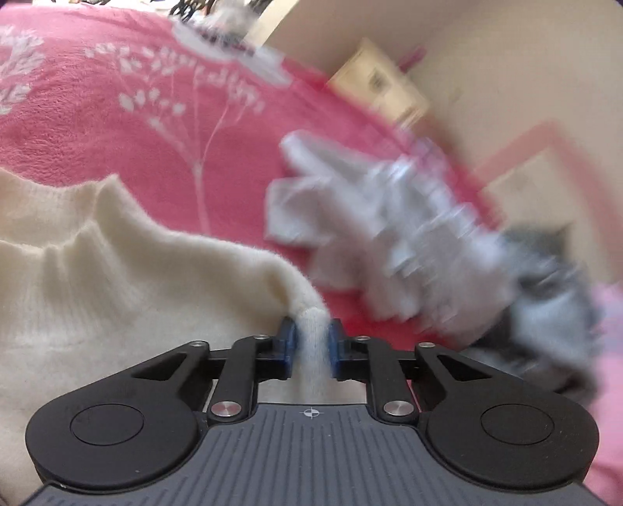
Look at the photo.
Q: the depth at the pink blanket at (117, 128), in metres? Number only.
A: 0.156
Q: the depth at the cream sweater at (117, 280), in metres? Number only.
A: 0.116
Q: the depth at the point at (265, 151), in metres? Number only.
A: 0.253
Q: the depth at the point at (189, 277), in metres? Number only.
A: 0.140
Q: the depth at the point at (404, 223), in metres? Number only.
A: 0.283
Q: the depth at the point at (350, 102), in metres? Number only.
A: 0.487
